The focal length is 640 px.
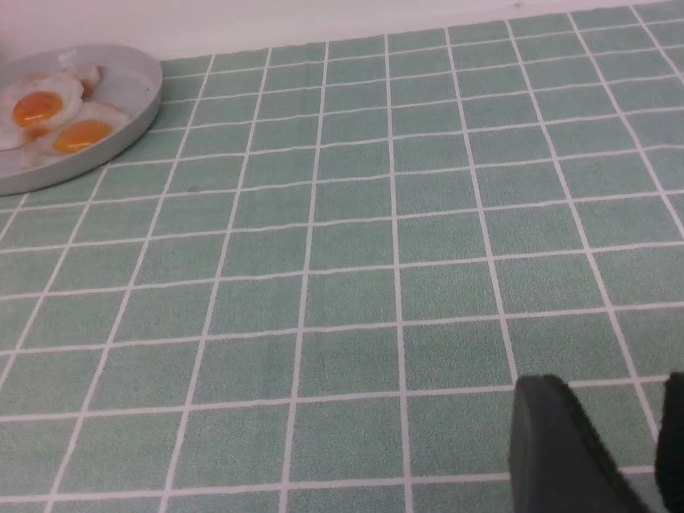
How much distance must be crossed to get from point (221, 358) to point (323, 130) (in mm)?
196

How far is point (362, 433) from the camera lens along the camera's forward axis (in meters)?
0.27

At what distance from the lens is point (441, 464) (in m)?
0.25

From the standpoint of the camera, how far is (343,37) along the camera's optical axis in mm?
543

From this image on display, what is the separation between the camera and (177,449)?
0.27 metres

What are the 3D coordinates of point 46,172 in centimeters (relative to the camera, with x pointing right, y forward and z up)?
(-19.0, 42.3, 5.4)

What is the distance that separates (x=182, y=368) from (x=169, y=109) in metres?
0.26

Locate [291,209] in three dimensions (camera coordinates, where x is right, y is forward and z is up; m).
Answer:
(-0.030, 0.384, 0.028)

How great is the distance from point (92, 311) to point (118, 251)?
47mm

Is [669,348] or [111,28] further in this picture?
[111,28]

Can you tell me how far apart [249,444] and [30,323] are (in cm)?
15.0

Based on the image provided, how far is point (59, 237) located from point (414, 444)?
0.26m

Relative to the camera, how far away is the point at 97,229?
0.40 meters

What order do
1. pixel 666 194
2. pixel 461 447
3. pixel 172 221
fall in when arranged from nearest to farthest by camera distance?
pixel 461 447 → pixel 666 194 → pixel 172 221

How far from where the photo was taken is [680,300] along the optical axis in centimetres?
29.2

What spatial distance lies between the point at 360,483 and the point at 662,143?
0.885ft

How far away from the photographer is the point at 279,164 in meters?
0.42

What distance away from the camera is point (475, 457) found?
0.25 metres

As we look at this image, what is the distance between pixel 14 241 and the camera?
1.305ft

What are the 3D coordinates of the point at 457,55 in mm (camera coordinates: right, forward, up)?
(88, 494, 153)

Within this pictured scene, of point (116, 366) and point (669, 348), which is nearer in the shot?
point (669, 348)

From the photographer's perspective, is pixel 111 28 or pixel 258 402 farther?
pixel 111 28

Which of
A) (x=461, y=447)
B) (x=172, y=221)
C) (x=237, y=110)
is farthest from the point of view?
(x=237, y=110)
